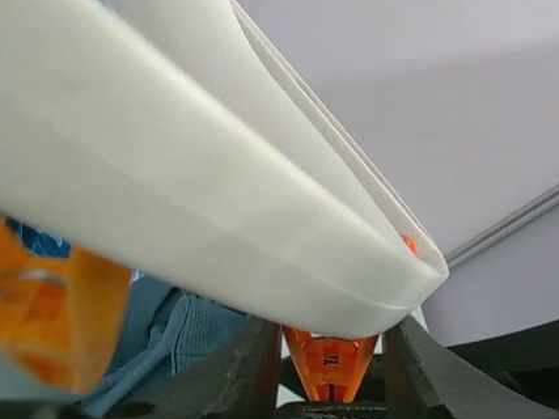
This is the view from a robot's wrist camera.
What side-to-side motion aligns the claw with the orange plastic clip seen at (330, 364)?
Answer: right 0.003 meters
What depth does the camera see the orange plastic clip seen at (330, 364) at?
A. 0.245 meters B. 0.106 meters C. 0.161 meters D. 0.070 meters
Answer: C. 0.161 meters
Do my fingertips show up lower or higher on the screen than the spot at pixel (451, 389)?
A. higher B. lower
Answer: A. higher
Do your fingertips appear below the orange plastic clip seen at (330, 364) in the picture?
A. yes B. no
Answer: B. no
